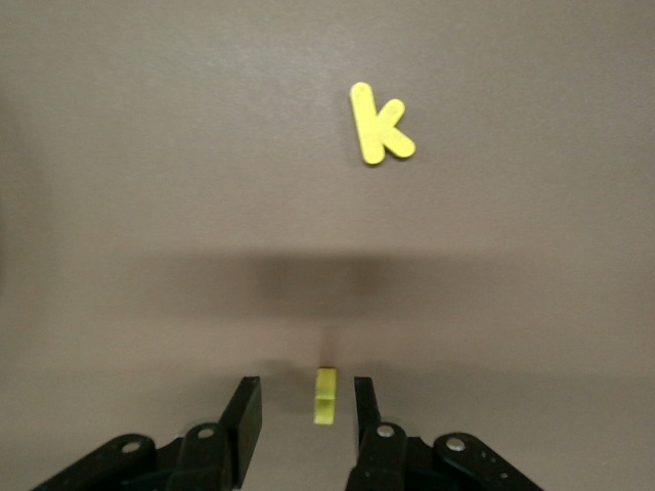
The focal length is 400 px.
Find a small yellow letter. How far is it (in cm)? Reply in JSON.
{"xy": [379, 132], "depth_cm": 16.6}
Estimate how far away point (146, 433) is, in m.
0.193
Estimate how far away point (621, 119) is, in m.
0.174
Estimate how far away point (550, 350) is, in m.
0.192
